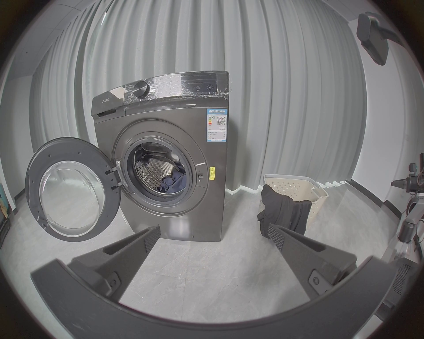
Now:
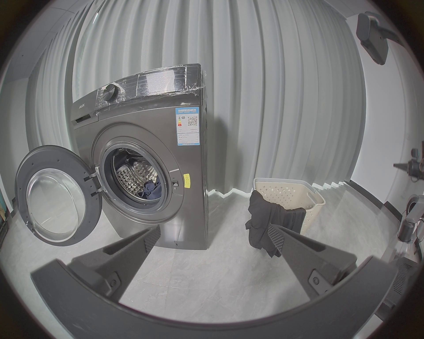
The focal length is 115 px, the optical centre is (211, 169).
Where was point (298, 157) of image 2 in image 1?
[302, 156]
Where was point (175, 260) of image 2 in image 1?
[191, 252]
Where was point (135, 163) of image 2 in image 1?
[150, 159]
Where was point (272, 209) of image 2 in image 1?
[282, 200]
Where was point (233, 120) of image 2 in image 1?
[243, 121]
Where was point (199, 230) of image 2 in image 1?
[216, 221]
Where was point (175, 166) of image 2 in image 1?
[202, 160]
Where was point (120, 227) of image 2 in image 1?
[134, 222]
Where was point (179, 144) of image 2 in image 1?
[208, 140]
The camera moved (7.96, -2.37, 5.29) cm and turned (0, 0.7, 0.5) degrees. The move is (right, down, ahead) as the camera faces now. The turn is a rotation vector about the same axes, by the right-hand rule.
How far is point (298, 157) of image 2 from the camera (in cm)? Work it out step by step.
Same point in image 1: (302, 156)
Lens distortion: too large to triangulate
Depth by eye ~ 99.7 cm
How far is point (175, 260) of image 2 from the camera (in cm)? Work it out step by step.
Same point in image 1: (191, 252)
Lens distortion: too large to triangulate
Depth by eye ~ 52.2 cm
